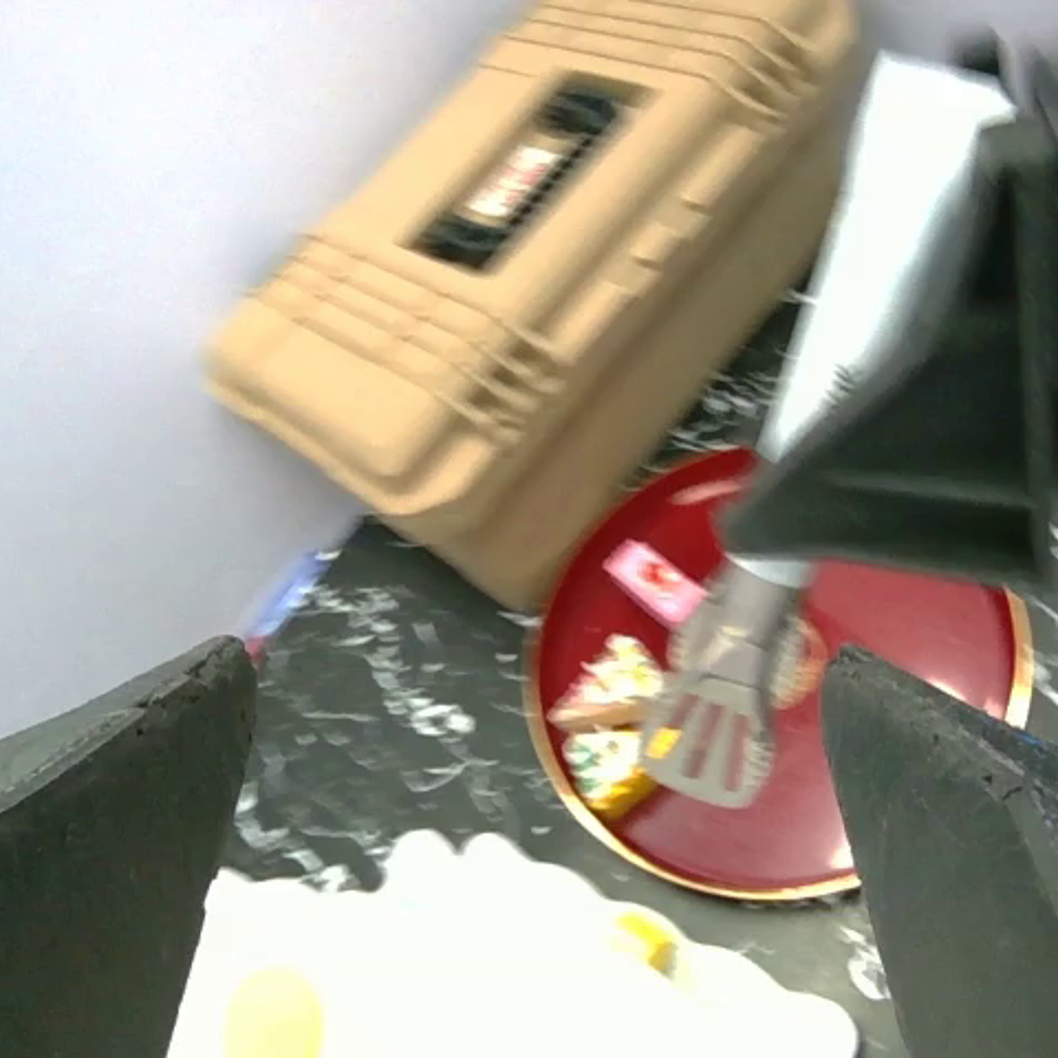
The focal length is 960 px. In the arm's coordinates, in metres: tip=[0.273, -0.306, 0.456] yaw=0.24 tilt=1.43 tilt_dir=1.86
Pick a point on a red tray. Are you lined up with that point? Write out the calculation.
Red tray: at (763, 849)
Going straight down, the gripper lands at: (807, 980)
Offset right in the picture ≈ -0.015 m
Offset up in the picture ≈ 0.070 m
Picture right, in the arm's axes = (cos(yaw), sin(yaw)) = (cos(0.24), sin(0.24)) = (0.971, 0.238)
Picture up, in the arm's axes = (-sin(yaw), cos(yaw)) = (-0.238, 0.971)
Move = offset right · picture right + offset up · picture up = -0.015 · (0.971, 0.238) + 0.070 · (-0.238, 0.971) = (-0.031, 0.064) m
Goal = tip + move = (0.273, -0.306) + (-0.031, 0.064) = (0.242, -0.242) m
Distance to move = √((-0.031)² + 0.064²) = 0.071 m
Lined up (within 0.02 m)? 0.071 ≥ 0.02, so no
